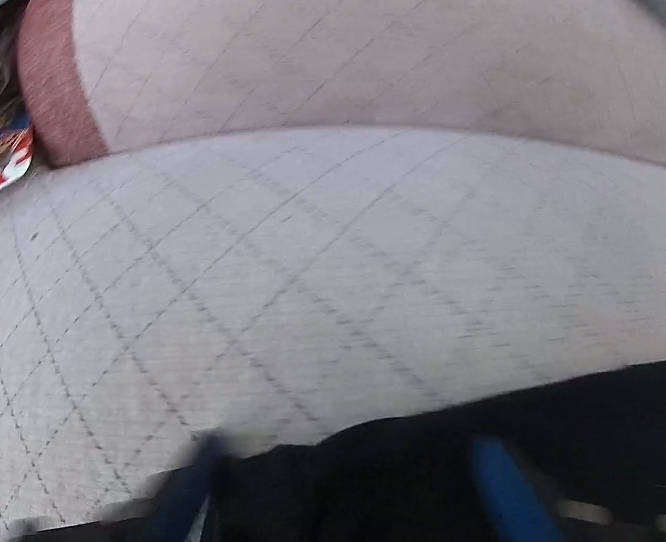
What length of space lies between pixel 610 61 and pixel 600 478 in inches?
11.37

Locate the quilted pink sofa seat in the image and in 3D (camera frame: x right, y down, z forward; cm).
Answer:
(295, 265), at (-1.6, -0.2, 16.1)

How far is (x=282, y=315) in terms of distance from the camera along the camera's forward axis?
14.5 centimetres

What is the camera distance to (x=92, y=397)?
123mm

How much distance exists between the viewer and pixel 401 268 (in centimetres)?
15.9

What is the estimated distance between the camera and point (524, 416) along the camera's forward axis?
0.346 ft

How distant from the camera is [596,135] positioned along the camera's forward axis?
24.5cm

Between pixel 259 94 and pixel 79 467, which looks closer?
pixel 79 467

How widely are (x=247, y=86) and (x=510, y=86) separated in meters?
0.182

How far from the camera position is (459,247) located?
167 millimetres

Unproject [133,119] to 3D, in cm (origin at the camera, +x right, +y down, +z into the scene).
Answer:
(-14.4, -11.6, 22.9)

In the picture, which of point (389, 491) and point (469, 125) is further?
point (469, 125)

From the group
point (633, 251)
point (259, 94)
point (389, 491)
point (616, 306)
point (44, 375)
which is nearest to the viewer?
point (389, 491)

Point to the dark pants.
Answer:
(628,472)

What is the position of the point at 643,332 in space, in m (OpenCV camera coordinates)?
(0.158, 0.024, 0.139)

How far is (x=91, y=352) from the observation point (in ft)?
0.444

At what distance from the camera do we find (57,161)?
0.785ft

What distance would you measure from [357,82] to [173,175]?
0.429ft

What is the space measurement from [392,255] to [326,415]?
76 mm
